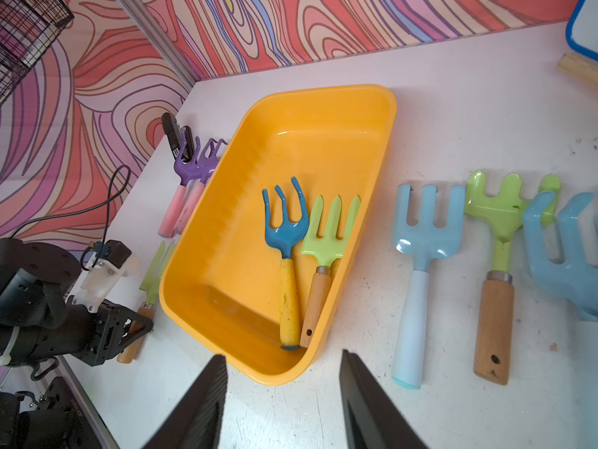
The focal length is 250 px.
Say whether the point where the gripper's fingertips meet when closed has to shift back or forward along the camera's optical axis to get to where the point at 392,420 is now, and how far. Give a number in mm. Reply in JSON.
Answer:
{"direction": "back", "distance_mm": 31}

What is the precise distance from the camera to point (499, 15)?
0.383 metres

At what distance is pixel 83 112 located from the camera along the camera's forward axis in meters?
0.585

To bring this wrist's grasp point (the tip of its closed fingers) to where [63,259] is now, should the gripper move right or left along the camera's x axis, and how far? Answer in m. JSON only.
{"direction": "left", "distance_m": 0.256}

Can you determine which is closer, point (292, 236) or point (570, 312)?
point (570, 312)

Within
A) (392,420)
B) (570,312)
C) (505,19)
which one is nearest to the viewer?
(392,420)

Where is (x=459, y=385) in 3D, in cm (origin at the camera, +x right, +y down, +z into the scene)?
(14.4, 13.5, 23.4)

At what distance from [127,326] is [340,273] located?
351 mm

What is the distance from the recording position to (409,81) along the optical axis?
404 mm

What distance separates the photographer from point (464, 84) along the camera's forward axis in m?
0.363

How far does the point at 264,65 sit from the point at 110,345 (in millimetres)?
634

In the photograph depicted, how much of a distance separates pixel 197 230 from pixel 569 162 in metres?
0.456

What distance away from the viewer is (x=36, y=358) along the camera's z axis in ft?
0.909

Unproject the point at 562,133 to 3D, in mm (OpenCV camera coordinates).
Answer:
(285, -92, 287)

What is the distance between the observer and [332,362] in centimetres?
28.2

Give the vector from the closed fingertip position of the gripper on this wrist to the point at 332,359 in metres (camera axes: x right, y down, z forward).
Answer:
(0.041, 0.090, 0.189)

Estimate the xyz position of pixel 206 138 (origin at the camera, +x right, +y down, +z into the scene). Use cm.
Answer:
(-22.3, -19.1, 58.8)

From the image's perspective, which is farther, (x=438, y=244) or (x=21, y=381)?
(x=21, y=381)

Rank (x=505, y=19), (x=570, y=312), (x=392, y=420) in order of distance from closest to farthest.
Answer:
(x=392, y=420), (x=570, y=312), (x=505, y=19)

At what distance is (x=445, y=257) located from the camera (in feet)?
0.862

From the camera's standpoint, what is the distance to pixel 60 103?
0.548 meters

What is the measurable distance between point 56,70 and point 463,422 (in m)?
0.889

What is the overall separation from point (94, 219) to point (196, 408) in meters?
0.784

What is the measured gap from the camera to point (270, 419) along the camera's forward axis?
11.16 inches

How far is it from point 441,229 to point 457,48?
29.8cm

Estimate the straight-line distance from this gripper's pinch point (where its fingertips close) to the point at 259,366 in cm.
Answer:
17.9

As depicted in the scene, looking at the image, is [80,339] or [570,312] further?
[80,339]
